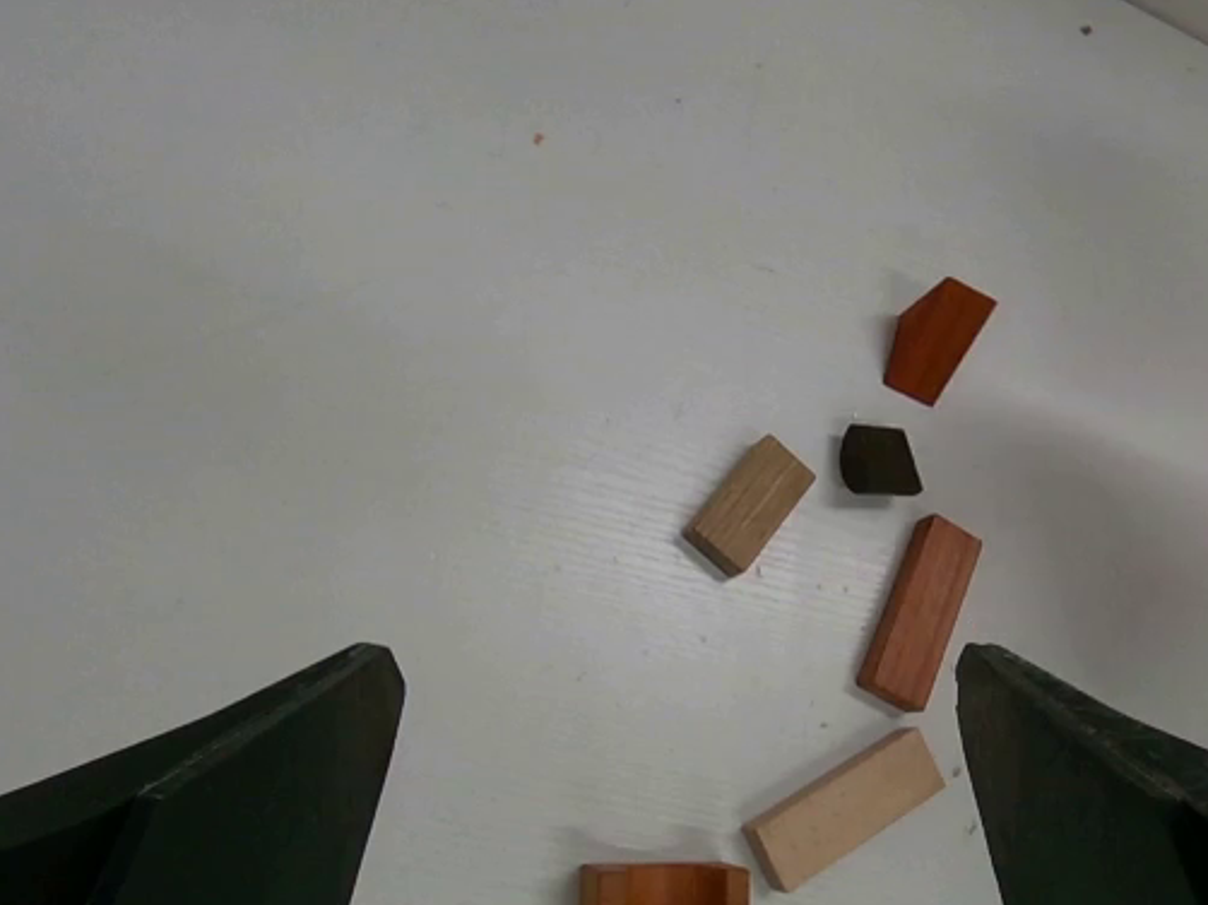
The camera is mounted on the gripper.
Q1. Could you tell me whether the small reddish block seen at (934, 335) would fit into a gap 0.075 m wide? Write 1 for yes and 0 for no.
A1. 1

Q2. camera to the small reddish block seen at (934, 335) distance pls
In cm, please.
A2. The camera is 44.9 cm from the small reddish block seen at (934, 335).

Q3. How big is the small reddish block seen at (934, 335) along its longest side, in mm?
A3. It's 57 mm long.

